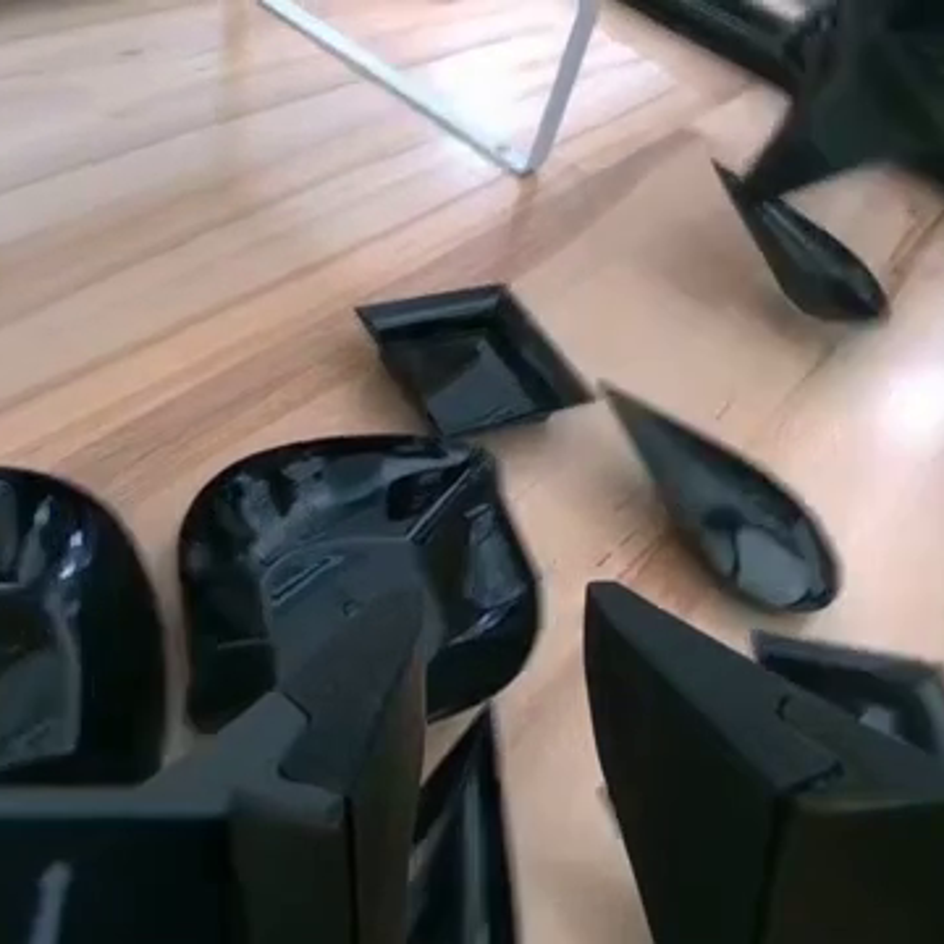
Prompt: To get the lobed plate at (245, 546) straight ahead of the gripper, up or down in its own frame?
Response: down

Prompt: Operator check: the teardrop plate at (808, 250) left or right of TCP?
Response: right

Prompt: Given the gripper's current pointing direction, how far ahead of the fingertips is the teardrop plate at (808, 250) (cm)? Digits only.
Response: 29.5

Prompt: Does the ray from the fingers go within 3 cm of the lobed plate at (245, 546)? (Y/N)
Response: N.

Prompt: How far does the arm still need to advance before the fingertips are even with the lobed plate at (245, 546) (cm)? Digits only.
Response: 9.4

